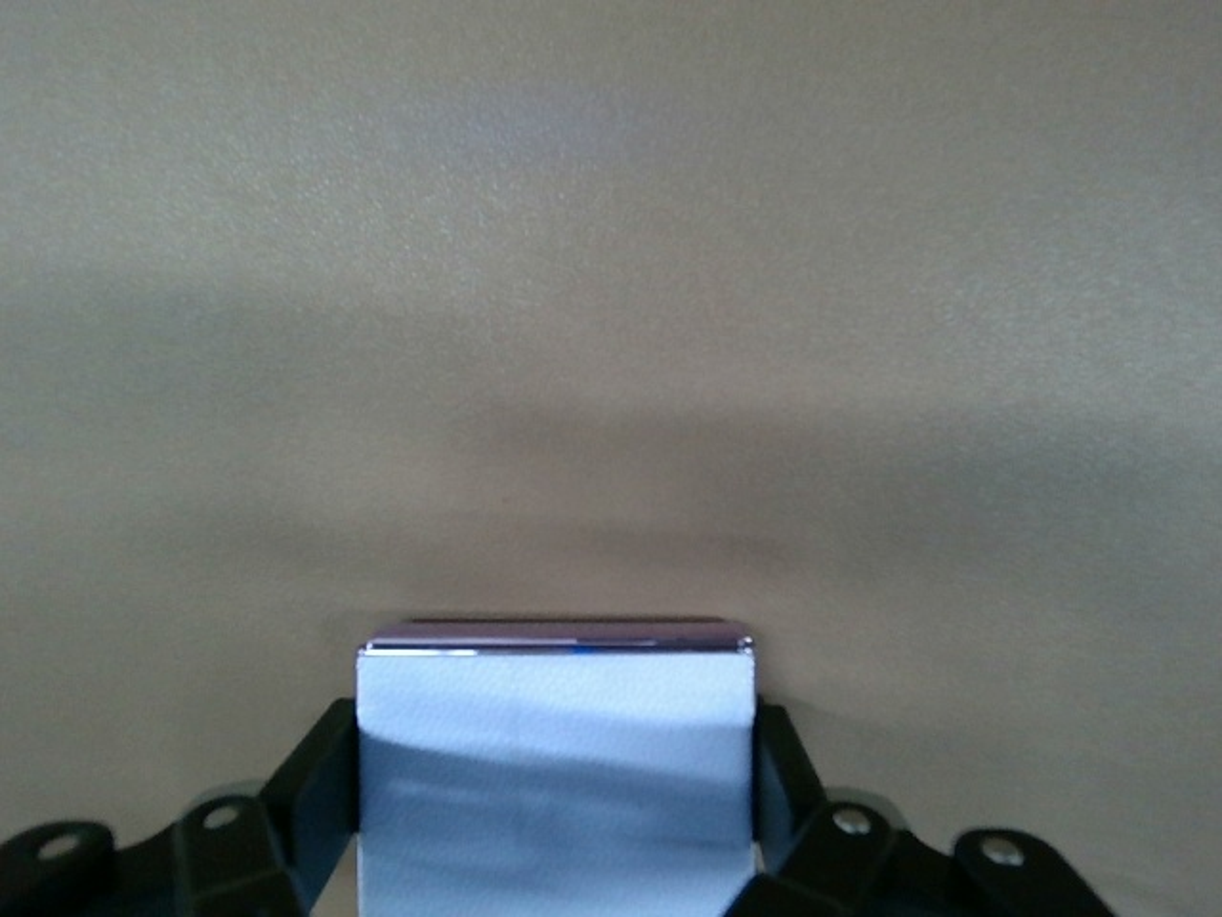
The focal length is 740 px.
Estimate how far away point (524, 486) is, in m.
0.144
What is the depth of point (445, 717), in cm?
13.4
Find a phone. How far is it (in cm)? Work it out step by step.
Position in the image: (558, 765)
Endpoints: (359, 767), (751, 767)
Size in the image = 751 - 359 = 392 px
Real size ≈ 7.1 cm
Distance from the camera = focal length · real size / size in the image = 740 · 7.1 / 392 = 13.4 cm
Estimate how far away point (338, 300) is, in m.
0.140
